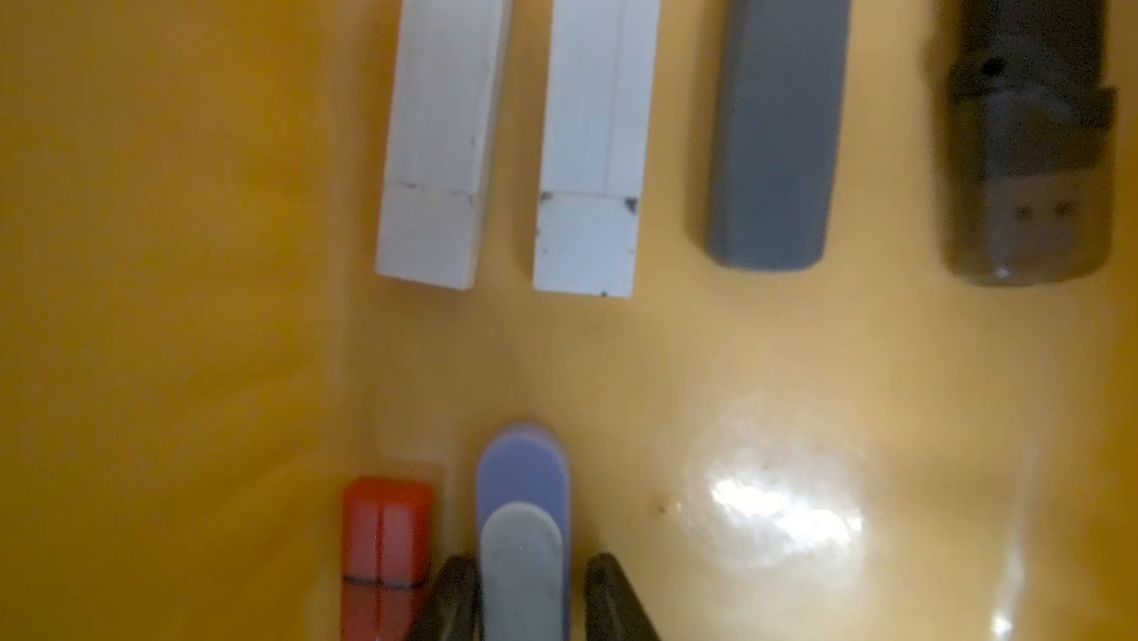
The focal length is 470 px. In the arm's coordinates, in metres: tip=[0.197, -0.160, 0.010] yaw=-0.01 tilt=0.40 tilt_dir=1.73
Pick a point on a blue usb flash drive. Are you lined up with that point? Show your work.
Blue usb flash drive: at (522, 473)
Spot straight below the gripper: (540, 577)
Error right in the image ~ -0.002 m
Error up in the image ~ 0.025 m
Image right, in the arm's axes = (cos(yaw), sin(yaw)) = (cos(-0.01), sin(-0.01)) = (1.000, -0.010)
Image up, in the arm's axes = (-sin(yaw), cos(yaw)) = (0.010, 1.000)
Move = error right * image right + error up * image up = -0.002 * (1.000, -0.010) + 0.025 * (0.010, 1.000) = (-0.002, 0.025) m
Goal = tip + move = (0.197, -0.160) + (-0.002, 0.025) = (0.195, -0.135) m
Length of the move = sqrt((-0.002)**2 + 0.025**2) = 0.025 m
Lined up (within 0.02 m)? 0.025 >= 0.02, so no
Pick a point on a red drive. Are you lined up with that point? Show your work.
Red drive: at (387, 530)
Spot straight below the gripper: (540, 577)
Error right in the image ~ -0.029 m
Error up in the image ~ 0.011 m
Image right, in the arm's axes = (cos(yaw), sin(yaw)) = (cos(-0.01), sin(-0.01)) = (1.000, -0.010)
Image up, in the arm's axes = (-sin(yaw), cos(yaw)) = (0.010, 1.000)
Move = error right * image right + error up * image up = -0.029 * (1.000, -0.010) + 0.011 * (0.010, 1.000) = (-0.029, 0.011) m
Goal = tip + move = (0.197, -0.160) + (-0.029, 0.011) = (0.168, -0.149) m
Length of the move = sqrt((-0.029)**2 + 0.011**2) = 0.031 m
Lined up (within 0.02 m)? 0.031 >= 0.02, so no
